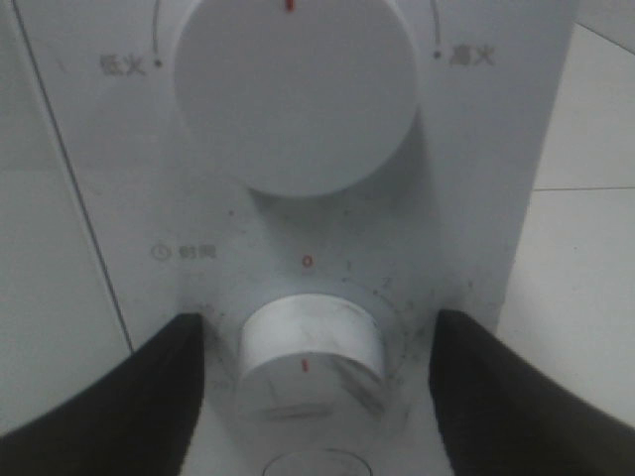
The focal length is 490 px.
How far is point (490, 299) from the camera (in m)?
0.12
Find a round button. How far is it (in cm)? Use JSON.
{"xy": [296, 98], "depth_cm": 7.2}
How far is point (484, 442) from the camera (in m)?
0.09
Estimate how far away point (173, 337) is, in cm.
10.1
